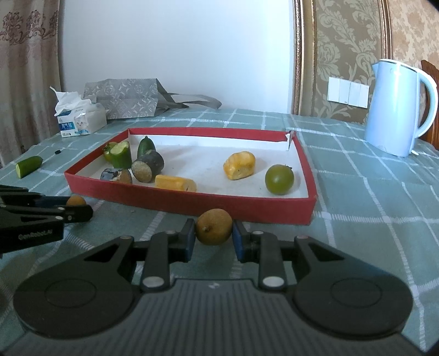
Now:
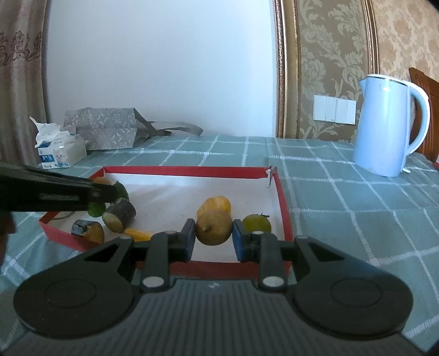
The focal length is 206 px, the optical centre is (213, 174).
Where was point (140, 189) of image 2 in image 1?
[164, 148]
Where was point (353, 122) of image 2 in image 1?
[365, 106]
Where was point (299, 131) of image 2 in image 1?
[314, 110]
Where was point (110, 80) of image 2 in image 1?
[129, 56]
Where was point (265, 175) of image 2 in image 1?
[285, 139]
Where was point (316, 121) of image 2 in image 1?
[330, 101]
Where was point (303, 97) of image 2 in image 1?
[318, 78]
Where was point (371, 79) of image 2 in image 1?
[383, 63]
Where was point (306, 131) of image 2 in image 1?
[320, 111]
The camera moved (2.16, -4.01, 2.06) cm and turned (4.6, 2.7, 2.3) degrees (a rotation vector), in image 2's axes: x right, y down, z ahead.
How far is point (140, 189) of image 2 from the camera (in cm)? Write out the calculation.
Match in image 1: (164, 148)
Lens distortion: too large to triangulate
Depth by eye ~ 34.3 cm
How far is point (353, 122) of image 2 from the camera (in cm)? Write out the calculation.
Match in image 1: (365, 106)
Lens distortion: too large to triangulate
Depth by eye ~ 60.7 cm
